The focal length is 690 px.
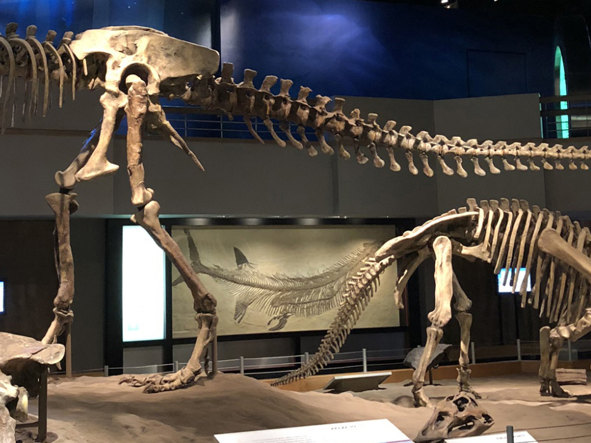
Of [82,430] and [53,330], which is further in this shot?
[53,330]

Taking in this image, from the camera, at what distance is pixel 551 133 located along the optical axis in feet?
33.4

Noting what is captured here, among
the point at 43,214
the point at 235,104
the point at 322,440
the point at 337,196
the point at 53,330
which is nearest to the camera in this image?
the point at 322,440

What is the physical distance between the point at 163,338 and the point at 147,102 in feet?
12.2

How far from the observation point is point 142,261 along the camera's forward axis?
25.5ft

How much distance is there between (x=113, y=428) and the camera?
12.4ft

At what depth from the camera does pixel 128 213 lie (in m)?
7.06

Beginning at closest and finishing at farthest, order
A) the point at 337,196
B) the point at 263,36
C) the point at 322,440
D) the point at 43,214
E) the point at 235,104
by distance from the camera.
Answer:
1. the point at 322,440
2. the point at 235,104
3. the point at 43,214
4. the point at 337,196
5. the point at 263,36

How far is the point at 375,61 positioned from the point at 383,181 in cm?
293

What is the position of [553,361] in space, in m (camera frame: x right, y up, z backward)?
(2.23, -1.23, -6.33)

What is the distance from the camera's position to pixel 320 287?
8.18 meters

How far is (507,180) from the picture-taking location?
838 centimetres

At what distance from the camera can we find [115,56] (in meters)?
4.94

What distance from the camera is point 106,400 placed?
4510 millimetres

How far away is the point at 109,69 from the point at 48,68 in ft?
1.39

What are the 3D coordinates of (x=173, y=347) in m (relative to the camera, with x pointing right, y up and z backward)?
(-1.41, -1.45, -7.89)

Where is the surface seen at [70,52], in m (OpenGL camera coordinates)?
(-1.60, 1.21, -4.80)

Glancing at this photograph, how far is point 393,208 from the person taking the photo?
825 cm

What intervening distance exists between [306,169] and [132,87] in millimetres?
3341

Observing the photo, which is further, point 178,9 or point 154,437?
point 178,9

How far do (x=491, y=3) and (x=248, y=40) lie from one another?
13.2ft

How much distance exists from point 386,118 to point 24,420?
6.36m

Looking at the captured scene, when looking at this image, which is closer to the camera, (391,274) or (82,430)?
(82,430)
